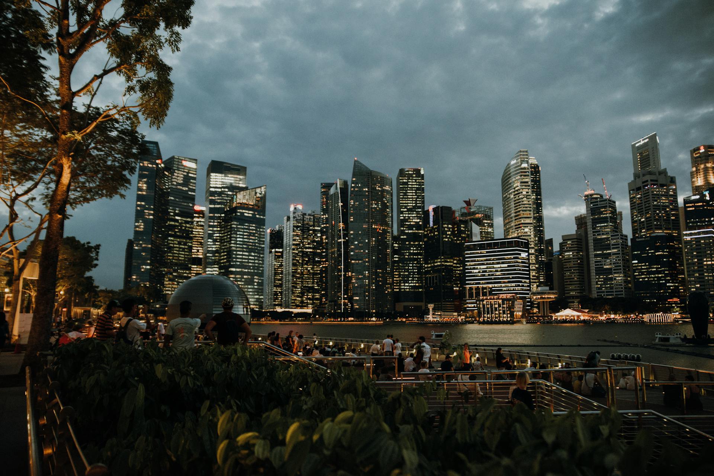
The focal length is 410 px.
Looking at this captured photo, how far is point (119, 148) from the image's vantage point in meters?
18.7

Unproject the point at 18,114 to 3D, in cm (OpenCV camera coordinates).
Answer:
(-1326, -483, 1609)

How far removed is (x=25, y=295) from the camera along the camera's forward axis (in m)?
44.1

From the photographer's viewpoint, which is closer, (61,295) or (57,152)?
(57,152)

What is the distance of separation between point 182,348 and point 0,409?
4733mm

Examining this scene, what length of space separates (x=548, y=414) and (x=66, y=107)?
48.0 ft

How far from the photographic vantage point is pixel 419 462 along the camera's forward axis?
5.49ft

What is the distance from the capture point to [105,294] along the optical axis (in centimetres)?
7812

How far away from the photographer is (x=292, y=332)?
21438mm

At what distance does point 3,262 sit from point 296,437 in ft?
148

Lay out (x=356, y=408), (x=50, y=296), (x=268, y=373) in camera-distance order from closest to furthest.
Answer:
(x=356, y=408) → (x=268, y=373) → (x=50, y=296)

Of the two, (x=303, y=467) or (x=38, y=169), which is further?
(x=38, y=169)

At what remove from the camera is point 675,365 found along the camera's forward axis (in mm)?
47188

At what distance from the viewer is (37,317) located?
11.6m

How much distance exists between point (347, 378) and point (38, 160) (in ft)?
60.3

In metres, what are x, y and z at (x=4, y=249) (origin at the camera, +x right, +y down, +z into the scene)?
(-16.70, 0.56, 19.50)

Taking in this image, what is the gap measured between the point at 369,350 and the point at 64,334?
13125 millimetres

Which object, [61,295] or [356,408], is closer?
[356,408]

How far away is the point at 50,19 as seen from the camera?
12.7 metres

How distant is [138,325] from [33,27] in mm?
10312

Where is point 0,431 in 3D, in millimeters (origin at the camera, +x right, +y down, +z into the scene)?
(-5419, 2937, 6250)

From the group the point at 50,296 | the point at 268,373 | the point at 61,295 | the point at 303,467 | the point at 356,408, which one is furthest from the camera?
the point at 61,295

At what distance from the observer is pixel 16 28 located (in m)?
13.7
